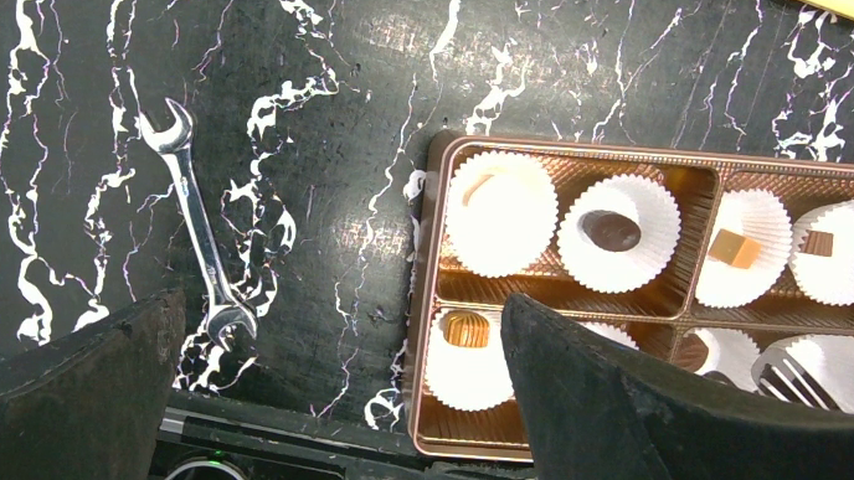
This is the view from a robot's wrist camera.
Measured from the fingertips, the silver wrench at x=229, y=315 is 24.3 cm away.
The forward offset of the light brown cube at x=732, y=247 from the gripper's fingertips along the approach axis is 13.3 cm.
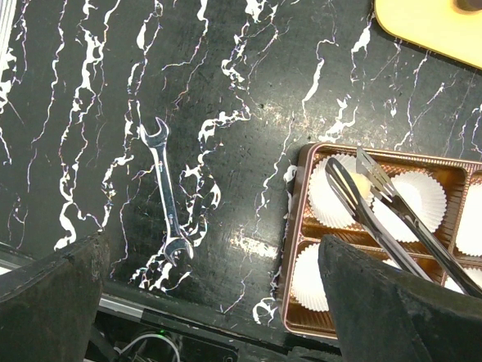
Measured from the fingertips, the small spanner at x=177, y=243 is 28.0 cm away.
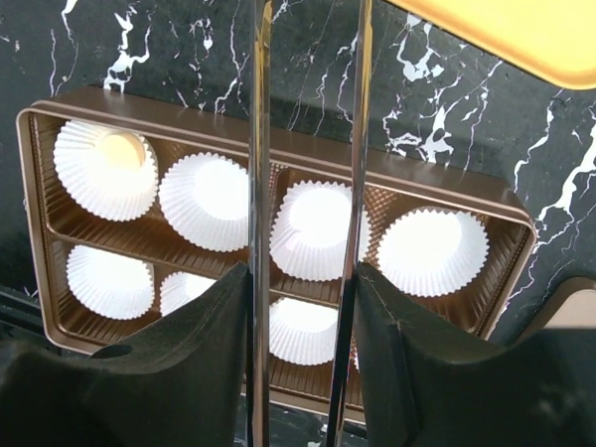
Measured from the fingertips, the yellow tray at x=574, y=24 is 22.2 cm away.
